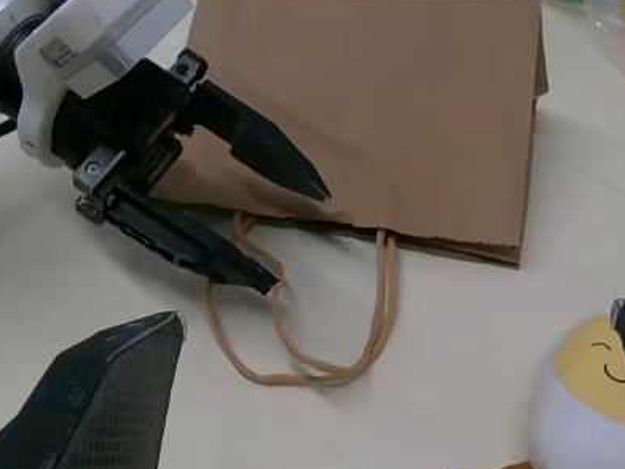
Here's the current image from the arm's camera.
Need to know the nearer one: the point at (260, 294) or the point at (584, 177). The point at (260, 294).
Checking: how far is the point at (208, 206) from my camera right now? I need it in centimetres. 33.3 cm.
Can you tell if the point at (206, 94) is more than 20 cm away from the camera? Yes.
Okay, the point at (227, 267) versus the point at (80, 284): which one's closer to the camera? The point at (227, 267).
depth from camera for the point at (306, 362)
I need it in centimetres. 26.1 cm.
Give me the direct distance from the point at (227, 267) to the point at (80, 284). I need it in centimetres. 8.6 cm.
